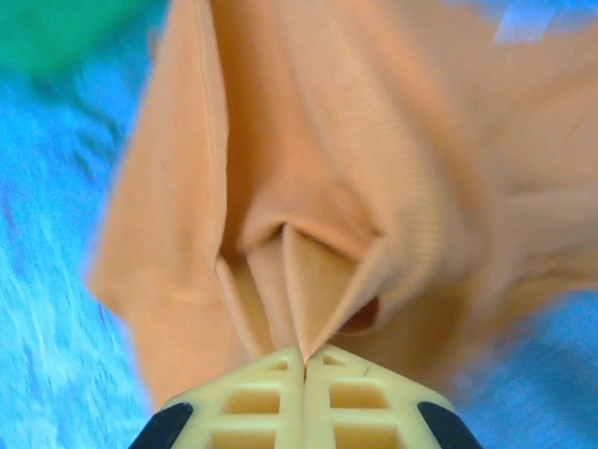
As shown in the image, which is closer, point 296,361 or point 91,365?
point 296,361

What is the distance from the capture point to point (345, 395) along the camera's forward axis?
2.84 inches

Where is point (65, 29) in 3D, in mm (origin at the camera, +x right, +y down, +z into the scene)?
(-262, -218, 404)

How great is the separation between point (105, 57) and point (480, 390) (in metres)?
0.52

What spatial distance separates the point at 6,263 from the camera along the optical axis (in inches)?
12.05

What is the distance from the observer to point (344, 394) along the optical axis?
0.237 ft

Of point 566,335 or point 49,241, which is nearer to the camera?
point 566,335

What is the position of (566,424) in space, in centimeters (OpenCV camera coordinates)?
(15.0, 11.2, 20.4)

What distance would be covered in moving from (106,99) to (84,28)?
0.10m

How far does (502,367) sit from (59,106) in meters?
0.49

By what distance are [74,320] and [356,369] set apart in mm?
271

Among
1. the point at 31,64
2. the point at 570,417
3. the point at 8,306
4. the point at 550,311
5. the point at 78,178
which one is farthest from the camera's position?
the point at 31,64

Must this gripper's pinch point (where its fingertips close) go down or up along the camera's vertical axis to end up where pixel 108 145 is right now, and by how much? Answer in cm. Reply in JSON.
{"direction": "up", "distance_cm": 11.5}

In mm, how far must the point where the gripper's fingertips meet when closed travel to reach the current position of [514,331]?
195

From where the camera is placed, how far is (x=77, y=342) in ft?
0.86

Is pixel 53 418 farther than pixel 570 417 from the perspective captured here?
Yes

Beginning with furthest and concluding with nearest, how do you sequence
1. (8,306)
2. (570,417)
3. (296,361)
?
(8,306)
(570,417)
(296,361)

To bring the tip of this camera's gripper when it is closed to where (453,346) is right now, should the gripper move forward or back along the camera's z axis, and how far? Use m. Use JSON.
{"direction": "forward", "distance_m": 0.132}

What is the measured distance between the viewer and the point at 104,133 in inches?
14.73

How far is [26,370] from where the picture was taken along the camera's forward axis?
0.26 m

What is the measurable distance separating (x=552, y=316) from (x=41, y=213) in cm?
41.5

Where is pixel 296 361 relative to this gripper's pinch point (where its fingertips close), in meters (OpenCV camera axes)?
(-0.002, -0.005, -0.013)

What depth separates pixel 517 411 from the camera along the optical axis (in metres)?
0.21

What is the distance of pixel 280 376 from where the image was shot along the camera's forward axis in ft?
0.24

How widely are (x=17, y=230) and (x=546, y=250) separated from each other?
423mm

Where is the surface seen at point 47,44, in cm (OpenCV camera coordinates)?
(-27.9, -19.9, 39.8)

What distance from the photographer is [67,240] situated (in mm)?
310
